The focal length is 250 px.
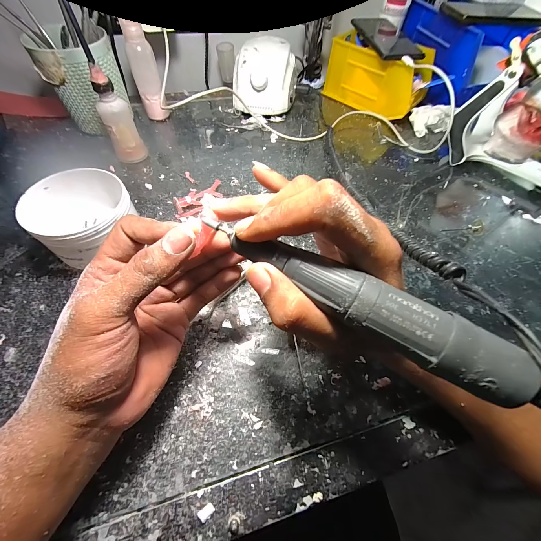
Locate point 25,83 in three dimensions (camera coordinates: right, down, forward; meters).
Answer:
(-0.421, -0.322, 0.428)

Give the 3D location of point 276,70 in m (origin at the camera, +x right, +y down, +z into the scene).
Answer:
(0.009, -0.329, 0.409)

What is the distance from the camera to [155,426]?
199 millimetres

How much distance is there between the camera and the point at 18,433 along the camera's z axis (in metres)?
0.125

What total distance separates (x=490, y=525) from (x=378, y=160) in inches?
41.27

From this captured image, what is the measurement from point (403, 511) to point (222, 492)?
0.985m

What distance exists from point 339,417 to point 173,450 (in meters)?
0.136

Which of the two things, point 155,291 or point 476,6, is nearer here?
point 155,291

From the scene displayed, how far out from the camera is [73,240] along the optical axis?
0.225 meters

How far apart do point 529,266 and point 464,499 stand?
86.3cm

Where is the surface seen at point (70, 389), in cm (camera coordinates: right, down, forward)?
(-9.9, 5.9, 12.3)

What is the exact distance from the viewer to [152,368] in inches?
6.51

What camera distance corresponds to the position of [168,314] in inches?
7.25

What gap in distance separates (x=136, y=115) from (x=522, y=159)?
0.613 meters

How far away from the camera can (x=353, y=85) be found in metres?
0.463

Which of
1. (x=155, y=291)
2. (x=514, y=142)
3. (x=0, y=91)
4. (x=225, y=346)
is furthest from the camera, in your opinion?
(x=0, y=91)

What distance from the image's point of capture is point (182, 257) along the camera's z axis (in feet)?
0.457

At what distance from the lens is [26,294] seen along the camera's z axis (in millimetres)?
253

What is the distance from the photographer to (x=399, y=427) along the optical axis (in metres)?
0.211

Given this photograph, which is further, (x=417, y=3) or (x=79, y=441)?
(x=417, y=3)

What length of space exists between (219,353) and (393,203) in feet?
1.003

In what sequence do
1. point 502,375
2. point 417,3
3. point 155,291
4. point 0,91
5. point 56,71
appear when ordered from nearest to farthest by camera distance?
1. point 502,375
2. point 155,291
3. point 56,71
4. point 0,91
5. point 417,3

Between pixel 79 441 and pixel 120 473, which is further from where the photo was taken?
pixel 120 473
